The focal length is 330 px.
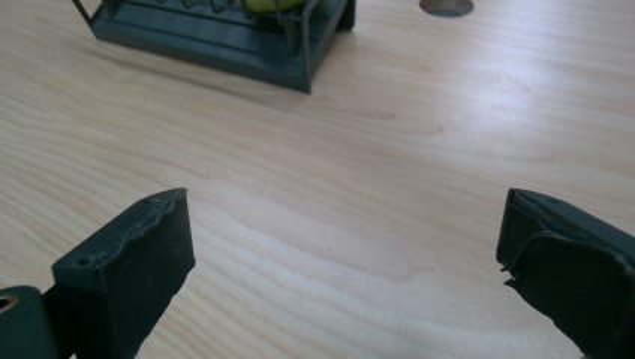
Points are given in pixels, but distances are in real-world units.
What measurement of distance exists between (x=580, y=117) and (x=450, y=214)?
0.119 metres

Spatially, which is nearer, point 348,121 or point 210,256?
point 210,256

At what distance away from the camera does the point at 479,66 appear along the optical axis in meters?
0.245

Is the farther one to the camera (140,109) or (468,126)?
(140,109)

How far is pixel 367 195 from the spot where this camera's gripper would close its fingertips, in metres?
0.077

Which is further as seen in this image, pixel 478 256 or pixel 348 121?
pixel 348 121

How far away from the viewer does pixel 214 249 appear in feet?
0.572

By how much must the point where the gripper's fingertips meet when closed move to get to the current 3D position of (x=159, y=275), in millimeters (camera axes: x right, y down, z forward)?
(-45, 14, -37)

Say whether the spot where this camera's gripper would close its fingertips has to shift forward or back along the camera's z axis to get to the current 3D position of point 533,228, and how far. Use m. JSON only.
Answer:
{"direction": "back", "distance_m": 0.038}

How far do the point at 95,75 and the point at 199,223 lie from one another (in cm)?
18.7

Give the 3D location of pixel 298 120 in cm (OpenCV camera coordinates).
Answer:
(-1.2, -4.2, 22.5)

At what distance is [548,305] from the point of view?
7.3cm

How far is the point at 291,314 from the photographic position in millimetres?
152

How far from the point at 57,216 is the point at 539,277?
0.239 meters

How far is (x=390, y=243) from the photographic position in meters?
0.169

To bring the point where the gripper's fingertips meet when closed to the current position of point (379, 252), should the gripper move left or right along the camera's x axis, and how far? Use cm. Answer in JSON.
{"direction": "right", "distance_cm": 2.4}

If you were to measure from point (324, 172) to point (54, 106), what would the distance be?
222 mm

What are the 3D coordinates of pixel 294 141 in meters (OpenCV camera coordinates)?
(-0.014, -0.026, 0.215)

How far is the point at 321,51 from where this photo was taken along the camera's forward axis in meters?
0.246

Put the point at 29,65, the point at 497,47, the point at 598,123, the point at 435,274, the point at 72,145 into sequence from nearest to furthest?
the point at 435,274 → the point at 598,123 → the point at 72,145 → the point at 497,47 → the point at 29,65

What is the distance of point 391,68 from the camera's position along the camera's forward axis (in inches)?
9.87

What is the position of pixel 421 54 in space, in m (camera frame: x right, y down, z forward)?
(0.084, -0.100, 0.258)

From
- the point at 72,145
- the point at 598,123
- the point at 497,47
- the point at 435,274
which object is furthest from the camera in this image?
the point at 497,47

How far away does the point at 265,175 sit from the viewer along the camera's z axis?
0.657ft

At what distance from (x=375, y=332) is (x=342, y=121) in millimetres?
133

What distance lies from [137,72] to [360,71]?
185mm

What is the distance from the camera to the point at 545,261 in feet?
0.236
